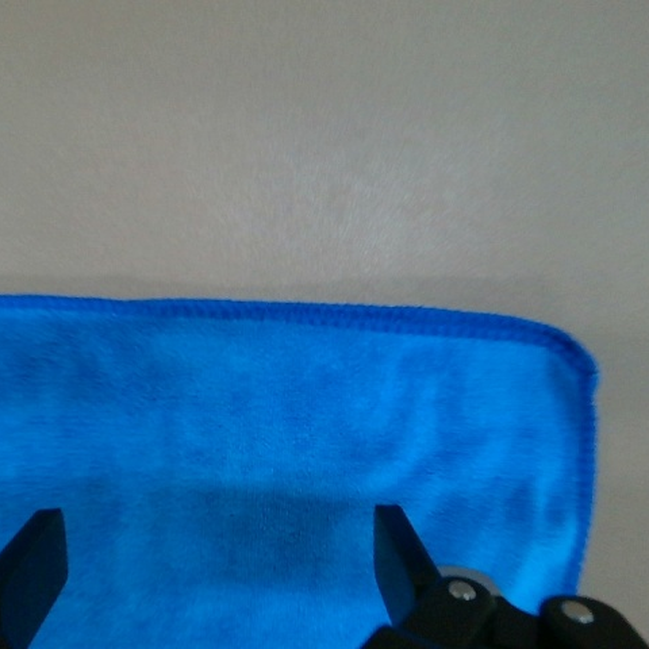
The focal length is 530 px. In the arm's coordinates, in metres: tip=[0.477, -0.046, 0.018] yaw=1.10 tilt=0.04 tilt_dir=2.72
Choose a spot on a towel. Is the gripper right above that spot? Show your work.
Towel: at (212, 431)
Where the gripper would land: (223, 497)
Error right in the picture: about -0.003 m
Error up in the picture: about 0.022 m
Picture right, in the arm's axes = (cos(yaw), sin(yaw)) = (cos(1.10), sin(1.10)) = (0.454, 0.891)
Picture up, in the arm's axes = (-sin(yaw), cos(yaw)) = (-0.891, 0.454)
Move = error right * picture right + error up * picture up = -0.003 * (0.454, 0.891) + 0.022 * (-0.891, 0.454) = (-0.021, 0.007) m
Target = tip + move = (0.477, -0.046) + (-0.021, 0.007) = (0.456, -0.039) m
Distance to move = sqrt((-0.021)^2 + 0.007^2) = 0.022 m
Lined up (within 0.02 m)? 0.022 >= 0.02, so no
